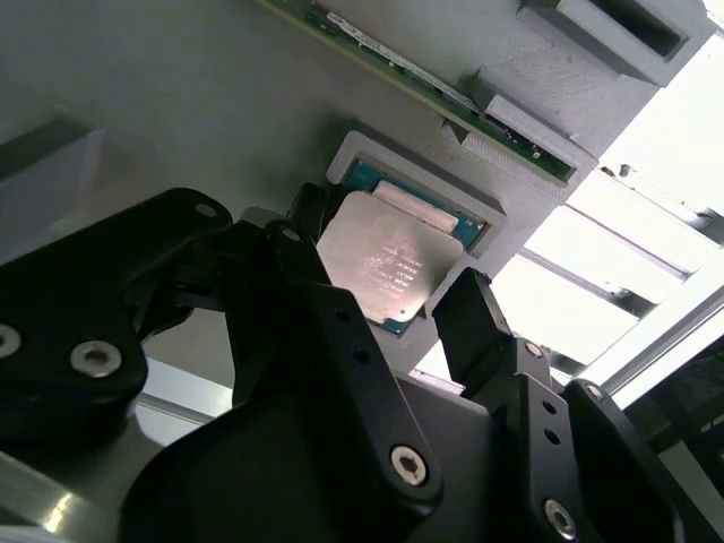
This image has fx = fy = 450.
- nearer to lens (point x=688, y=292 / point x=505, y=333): Point x=505, y=333
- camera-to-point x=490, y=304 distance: 0.133 metres
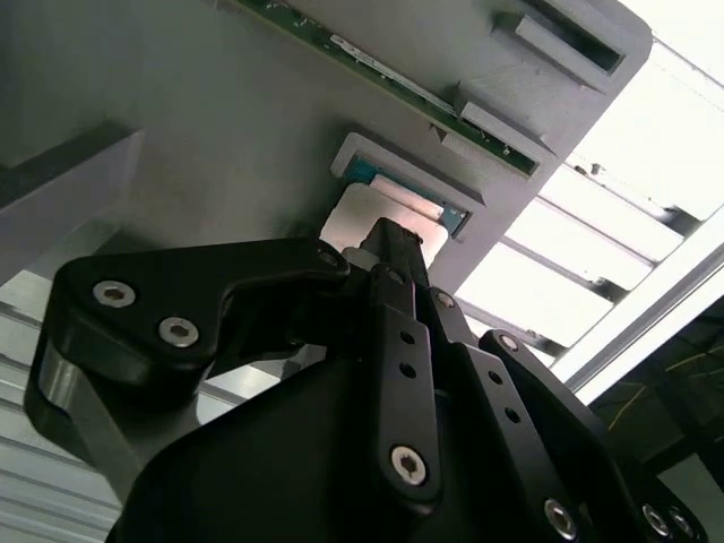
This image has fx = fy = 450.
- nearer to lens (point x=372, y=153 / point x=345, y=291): Point x=345, y=291
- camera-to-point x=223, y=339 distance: 0.095 metres
